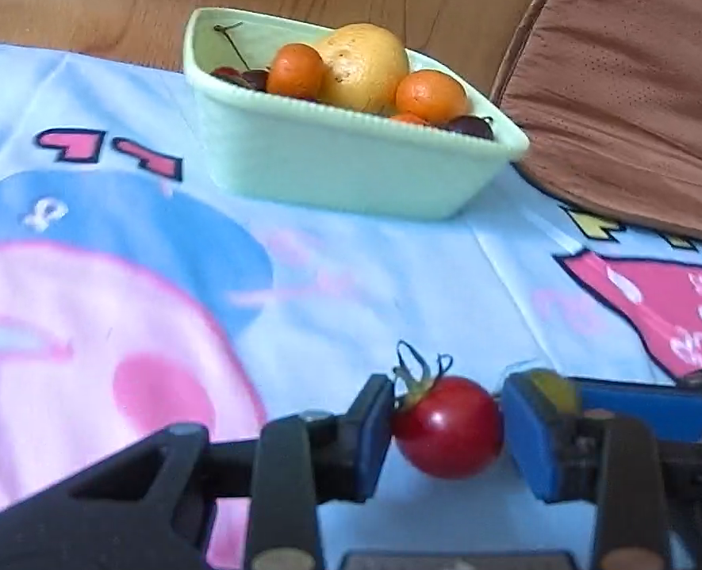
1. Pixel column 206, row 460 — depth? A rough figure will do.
I'd say 9 centimeters.
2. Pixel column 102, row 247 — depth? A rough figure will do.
I'd say 21 centimeters.
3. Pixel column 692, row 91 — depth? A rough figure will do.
I'd say 48 centimeters.
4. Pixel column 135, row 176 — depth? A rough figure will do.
I'd say 25 centimeters.
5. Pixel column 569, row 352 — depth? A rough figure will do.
I'd say 24 centimeters.
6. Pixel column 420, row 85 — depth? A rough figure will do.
I'd say 32 centimeters.
